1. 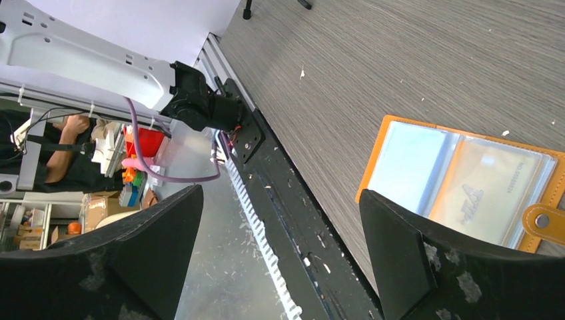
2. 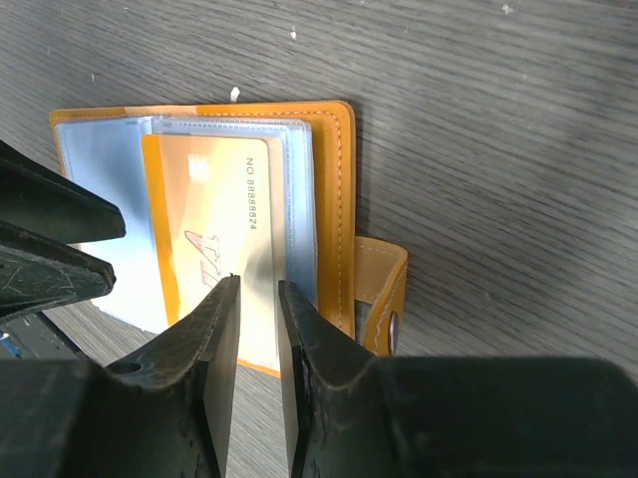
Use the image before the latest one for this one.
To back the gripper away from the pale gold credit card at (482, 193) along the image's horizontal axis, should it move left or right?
left
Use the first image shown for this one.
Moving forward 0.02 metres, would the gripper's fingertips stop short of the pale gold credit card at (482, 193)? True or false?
true
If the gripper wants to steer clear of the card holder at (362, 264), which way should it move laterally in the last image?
left
